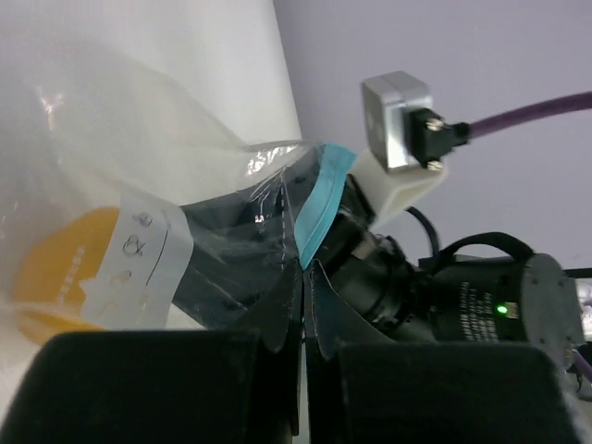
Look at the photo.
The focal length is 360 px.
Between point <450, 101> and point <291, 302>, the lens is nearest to point <291, 302>.
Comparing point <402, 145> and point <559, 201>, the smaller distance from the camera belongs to point <402, 145>.
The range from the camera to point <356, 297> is 201 mm.
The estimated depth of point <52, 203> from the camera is 239 mm.
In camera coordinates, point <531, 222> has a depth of 617 mm.
